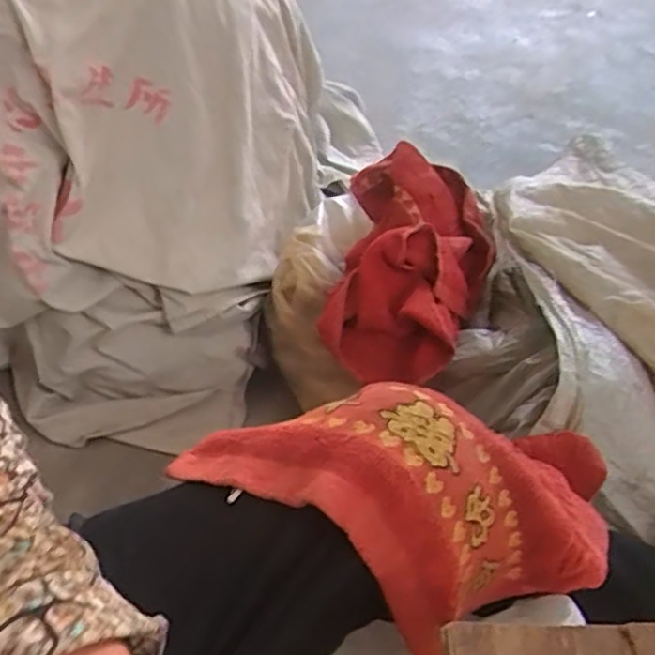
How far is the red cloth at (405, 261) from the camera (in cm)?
76.3
